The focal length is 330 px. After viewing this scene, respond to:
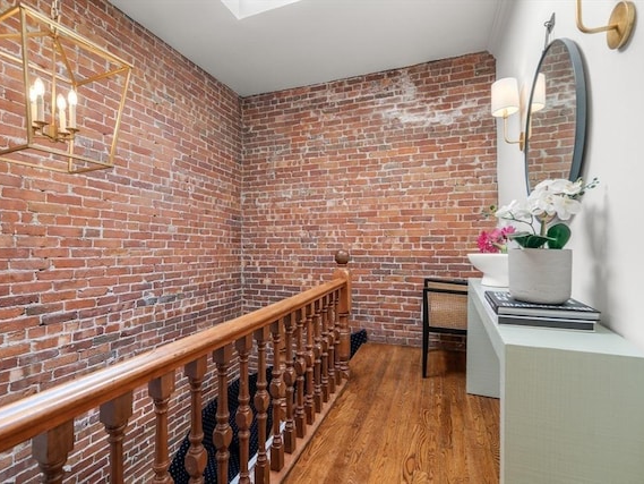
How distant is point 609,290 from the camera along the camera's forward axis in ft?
3.65

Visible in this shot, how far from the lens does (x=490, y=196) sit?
126 inches

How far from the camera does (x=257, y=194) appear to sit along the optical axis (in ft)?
13.3

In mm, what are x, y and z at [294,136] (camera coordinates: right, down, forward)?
(-322, -1225, 3888)

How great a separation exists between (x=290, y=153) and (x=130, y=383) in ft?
11.3

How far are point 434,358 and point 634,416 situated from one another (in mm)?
2287

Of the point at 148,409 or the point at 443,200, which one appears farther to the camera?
the point at 443,200

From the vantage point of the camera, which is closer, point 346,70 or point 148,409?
point 148,409

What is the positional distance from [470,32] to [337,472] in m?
3.41

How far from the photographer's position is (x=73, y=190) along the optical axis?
225cm

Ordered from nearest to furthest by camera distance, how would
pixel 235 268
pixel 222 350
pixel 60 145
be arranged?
1. pixel 222 350
2. pixel 60 145
3. pixel 235 268

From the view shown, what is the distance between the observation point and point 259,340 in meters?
1.40

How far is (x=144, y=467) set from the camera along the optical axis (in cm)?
262

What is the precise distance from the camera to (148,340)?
2793 mm

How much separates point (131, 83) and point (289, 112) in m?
1.72

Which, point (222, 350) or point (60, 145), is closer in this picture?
point (222, 350)

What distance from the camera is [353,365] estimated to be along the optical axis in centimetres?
284

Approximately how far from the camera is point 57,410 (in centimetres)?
60

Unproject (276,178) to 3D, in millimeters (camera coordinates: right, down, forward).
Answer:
(-545, -753, 3964)

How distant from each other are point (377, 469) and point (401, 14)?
3.12m

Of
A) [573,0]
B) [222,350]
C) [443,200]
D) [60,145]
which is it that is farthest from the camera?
[443,200]

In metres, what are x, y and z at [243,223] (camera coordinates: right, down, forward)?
(-0.97, -0.22, 4.10)

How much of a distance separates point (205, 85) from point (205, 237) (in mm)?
1624
